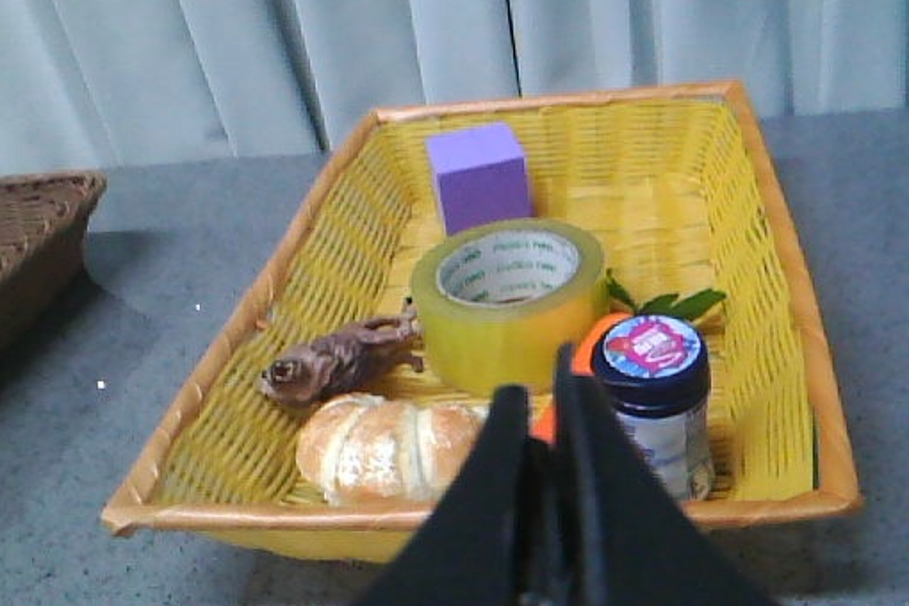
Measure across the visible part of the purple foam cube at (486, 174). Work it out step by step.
True size: about 6.3 cm
Endpoints: (435, 187), (527, 165)
Apparent size = sqrt((527 - 435)^2 + (187 - 165)^2) = 95 px
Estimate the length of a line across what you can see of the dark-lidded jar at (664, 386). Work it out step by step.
True size: about 8.2 cm
Endpoints: (628, 317), (714, 482)
Apparent size = sqrt((714 - 628)^2 + (482 - 317)^2) = 186 px
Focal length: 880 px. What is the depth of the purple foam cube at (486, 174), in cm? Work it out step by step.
Distance from the camera = focal length * true size / apparent size = 880 * 6.3 / 95 = 58.4 cm
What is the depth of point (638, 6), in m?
0.75
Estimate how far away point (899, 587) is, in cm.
35.4
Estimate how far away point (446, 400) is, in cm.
47.1
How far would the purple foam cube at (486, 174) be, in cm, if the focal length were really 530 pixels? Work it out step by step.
Distance from the camera = focal length * true size / apparent size = 530 * 6.3 / 95 = 35.1 cm
